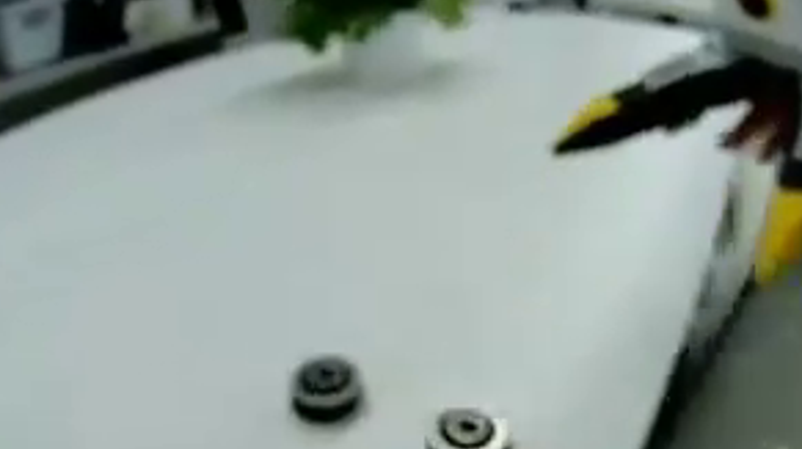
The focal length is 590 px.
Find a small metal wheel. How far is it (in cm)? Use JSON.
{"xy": [469, 442], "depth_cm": 28.4}
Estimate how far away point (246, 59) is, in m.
1.020
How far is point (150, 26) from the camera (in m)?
2.046
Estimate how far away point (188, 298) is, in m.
0.410
